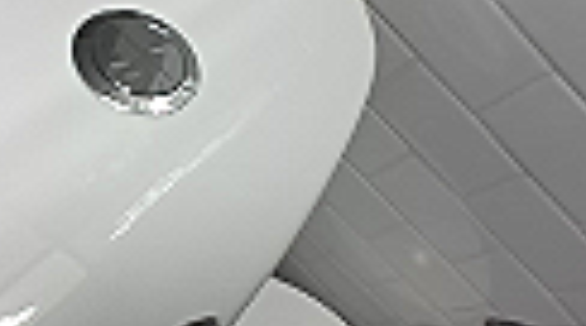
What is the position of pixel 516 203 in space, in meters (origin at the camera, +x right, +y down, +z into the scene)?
(0.238, 0.044, 0.467)

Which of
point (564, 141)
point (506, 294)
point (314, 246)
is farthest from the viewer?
point (314, 246)

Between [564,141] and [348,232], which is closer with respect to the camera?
[564,141]

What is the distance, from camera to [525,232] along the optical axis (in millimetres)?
476

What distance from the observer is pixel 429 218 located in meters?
0.530

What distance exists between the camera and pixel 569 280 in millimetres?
473

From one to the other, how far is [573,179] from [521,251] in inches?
4.18

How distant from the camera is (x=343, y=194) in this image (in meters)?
0.578

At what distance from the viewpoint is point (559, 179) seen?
43.2 centimetres

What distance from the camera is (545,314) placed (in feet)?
1.656

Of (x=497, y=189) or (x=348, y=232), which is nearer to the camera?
(x=497, y=189)

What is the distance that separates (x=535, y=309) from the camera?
0.507 meters

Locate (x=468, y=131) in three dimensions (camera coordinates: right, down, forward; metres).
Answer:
(0.183, -0.033, 0.457)

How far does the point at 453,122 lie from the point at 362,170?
5.01 inches

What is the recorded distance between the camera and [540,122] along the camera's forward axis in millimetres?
417

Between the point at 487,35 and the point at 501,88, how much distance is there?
0.053m

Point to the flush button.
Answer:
(136, 59)

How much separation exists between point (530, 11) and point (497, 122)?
0.107m
